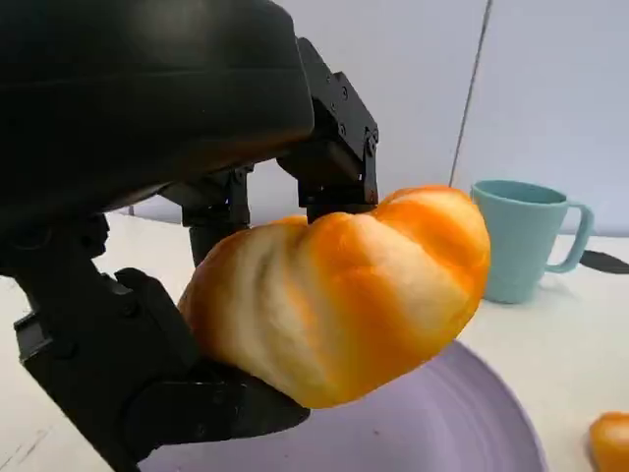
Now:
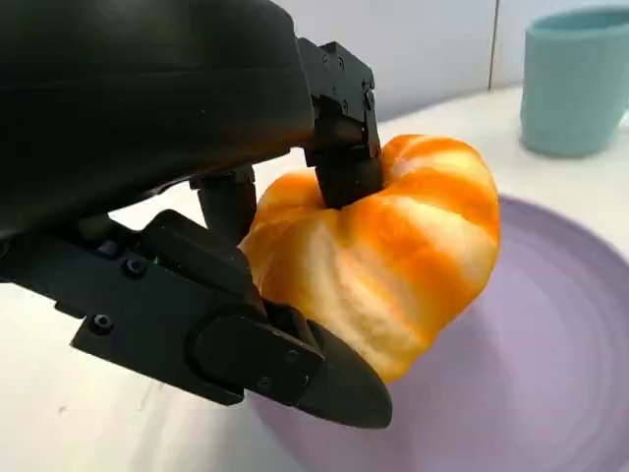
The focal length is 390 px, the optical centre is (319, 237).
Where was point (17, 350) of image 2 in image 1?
out of view
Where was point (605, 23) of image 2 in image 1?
[536, 197]
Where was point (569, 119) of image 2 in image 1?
[501, 268]
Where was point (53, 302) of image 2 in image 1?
out of view
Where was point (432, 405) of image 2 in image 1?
out of view
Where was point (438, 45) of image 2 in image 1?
[404, 178]
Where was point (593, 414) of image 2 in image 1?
out of view
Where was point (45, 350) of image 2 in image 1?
out of view
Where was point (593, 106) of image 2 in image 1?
[520, 262]
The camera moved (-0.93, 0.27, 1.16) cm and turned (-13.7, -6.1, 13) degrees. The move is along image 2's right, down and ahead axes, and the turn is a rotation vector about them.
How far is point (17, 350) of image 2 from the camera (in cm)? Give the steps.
Same point in image 1: out of view, so can't triangulate
Estimated depth ≈ 26.7 cm
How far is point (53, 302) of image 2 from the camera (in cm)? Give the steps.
Same point in image 1: out of view, so can't triangulate
Estimated depth ≈ 30.1 cm
